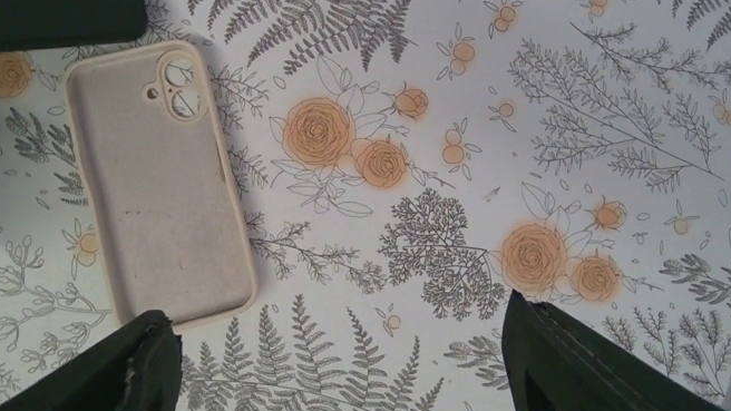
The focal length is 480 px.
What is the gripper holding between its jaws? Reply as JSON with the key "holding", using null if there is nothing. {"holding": null}
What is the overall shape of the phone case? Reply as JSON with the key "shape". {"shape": "rectangle with rounded corners"}
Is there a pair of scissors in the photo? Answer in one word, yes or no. No
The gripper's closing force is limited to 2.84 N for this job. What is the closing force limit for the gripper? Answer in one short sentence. The closing force limit is 2.84 N.
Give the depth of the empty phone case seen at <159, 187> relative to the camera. 26.2 cm.
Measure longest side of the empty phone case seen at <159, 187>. 15.3 cm.
